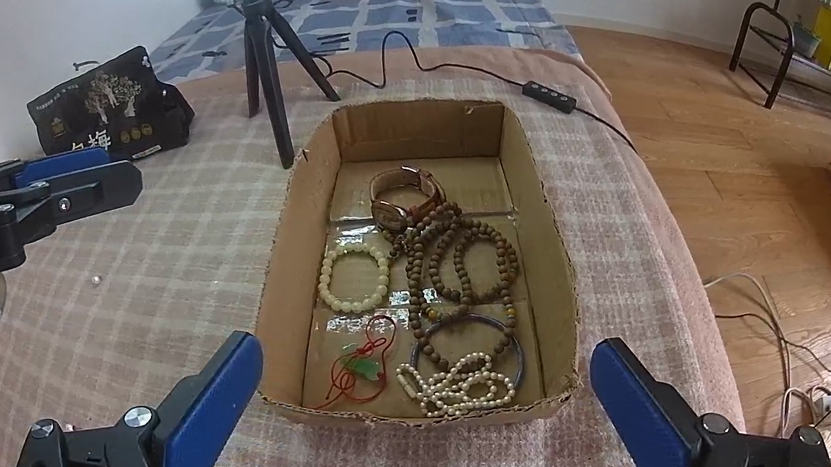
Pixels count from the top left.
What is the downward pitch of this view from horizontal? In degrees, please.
Approx. 49 degrees.
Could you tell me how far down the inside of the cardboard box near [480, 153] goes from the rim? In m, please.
Approx. 0.057 m.
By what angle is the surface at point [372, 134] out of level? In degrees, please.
Approx. 82 degrees.
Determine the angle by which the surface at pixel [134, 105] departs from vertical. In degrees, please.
Approx. 12 degrees.
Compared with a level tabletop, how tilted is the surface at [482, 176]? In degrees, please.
Approx. 0 degrees.
